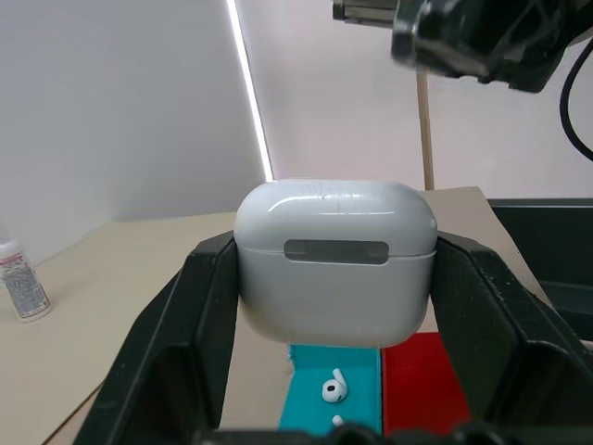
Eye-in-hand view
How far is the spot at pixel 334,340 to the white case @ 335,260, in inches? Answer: 0.9
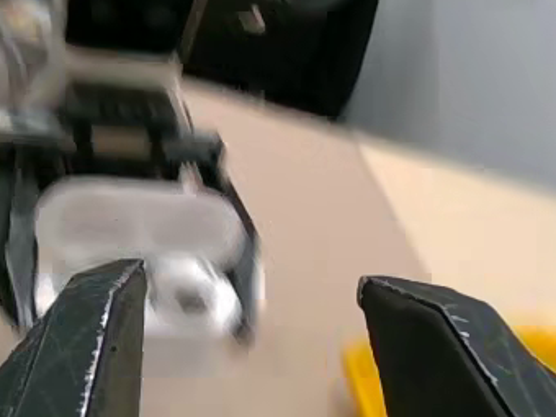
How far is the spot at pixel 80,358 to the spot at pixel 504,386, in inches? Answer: 1.7
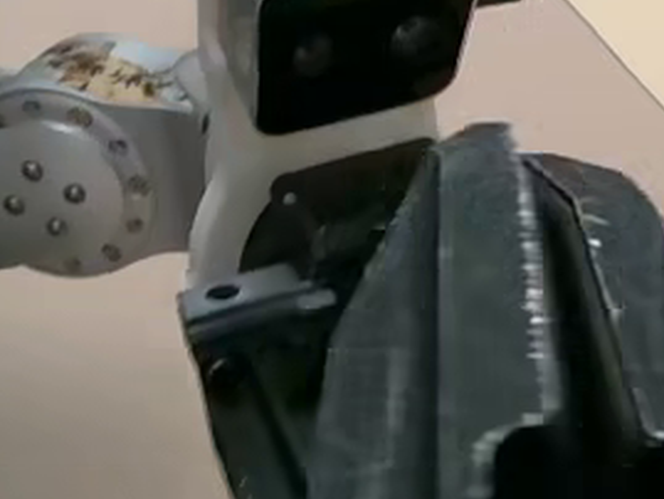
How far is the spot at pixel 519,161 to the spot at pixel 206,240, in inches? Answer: 5.4
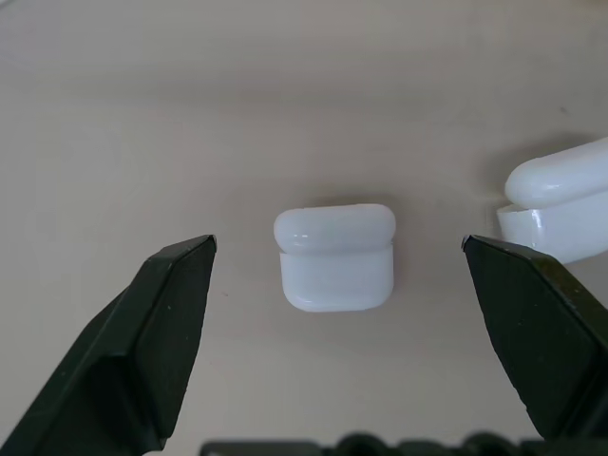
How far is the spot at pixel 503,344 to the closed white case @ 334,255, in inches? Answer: 2.8
